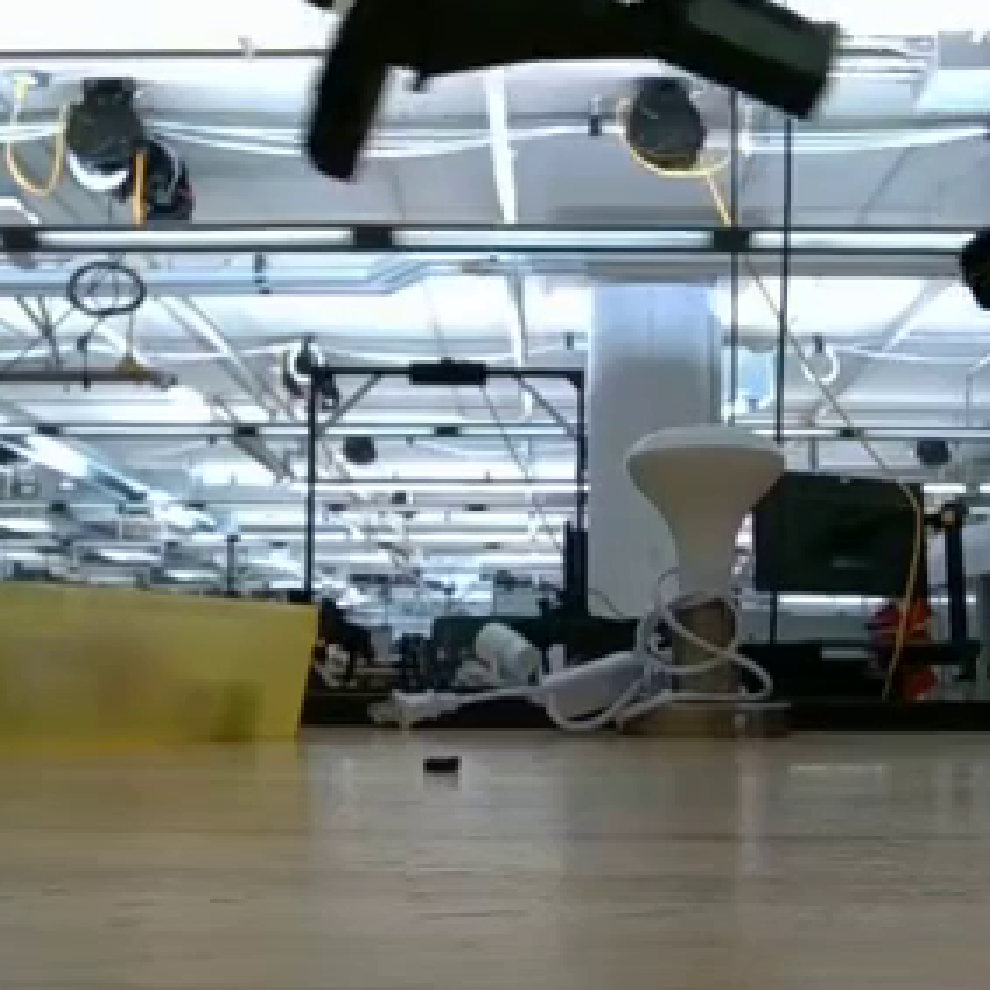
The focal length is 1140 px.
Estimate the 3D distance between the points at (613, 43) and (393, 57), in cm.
6.7
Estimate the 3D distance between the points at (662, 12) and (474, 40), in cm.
6.0
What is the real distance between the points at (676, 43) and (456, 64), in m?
0.066
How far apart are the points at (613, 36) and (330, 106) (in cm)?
9.2
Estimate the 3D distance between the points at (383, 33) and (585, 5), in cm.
6.1
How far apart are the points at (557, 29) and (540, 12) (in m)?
0.008
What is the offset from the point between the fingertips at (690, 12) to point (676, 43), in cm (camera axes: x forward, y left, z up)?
0.3, 0.4, -0.8
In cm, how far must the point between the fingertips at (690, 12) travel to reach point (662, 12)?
1.0
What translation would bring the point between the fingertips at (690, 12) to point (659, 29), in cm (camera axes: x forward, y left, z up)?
0.2, 0.9, -0.4
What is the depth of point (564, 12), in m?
0.335
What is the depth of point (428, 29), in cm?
33.4
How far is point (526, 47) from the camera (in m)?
0.333
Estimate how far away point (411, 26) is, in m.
0.334
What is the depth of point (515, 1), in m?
0.333
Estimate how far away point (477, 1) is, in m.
0.331
